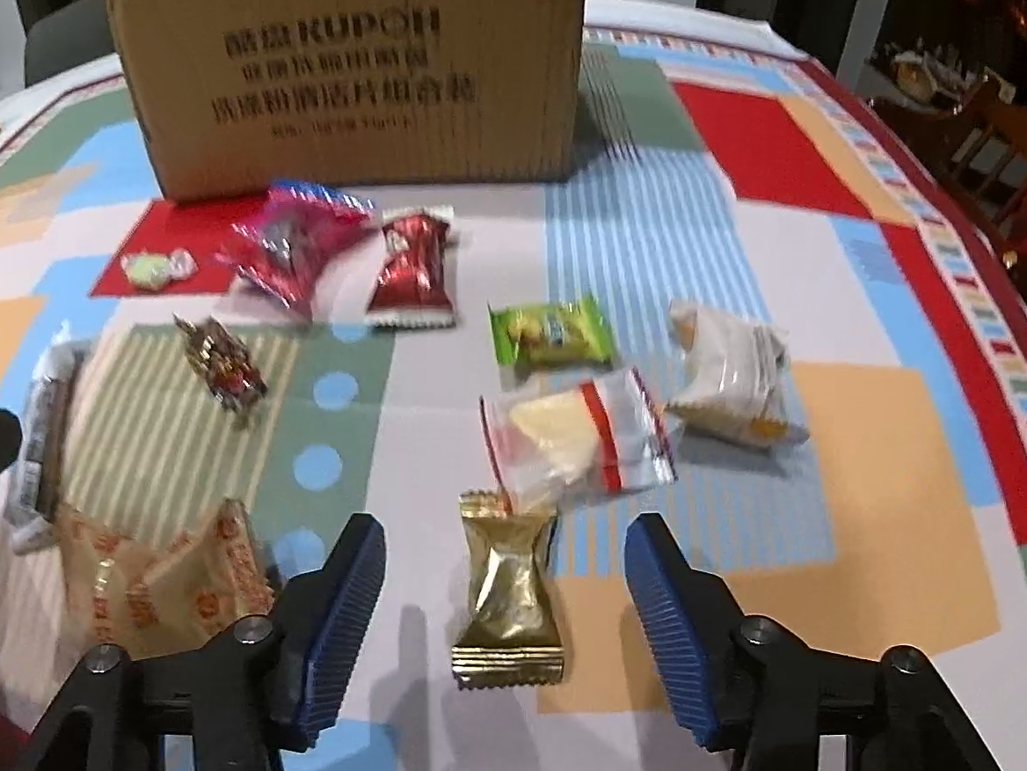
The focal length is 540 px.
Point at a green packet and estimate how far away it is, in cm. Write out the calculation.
Location: (528, 334)
Edges: (493, 343), (608, 327)
Apparent size = √((608 - 493)² + (343 - 327)²) = 116 px
Physical size ≈ 4.3 cm
Distance = focal length × physical size / apparent size = 540 × 4.3 / 116 = 20.0 cm
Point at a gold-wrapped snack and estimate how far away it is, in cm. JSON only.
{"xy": [508, 643], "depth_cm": 13.2}
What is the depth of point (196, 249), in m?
0.241
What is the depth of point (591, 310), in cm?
20.2
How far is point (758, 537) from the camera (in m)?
0.157
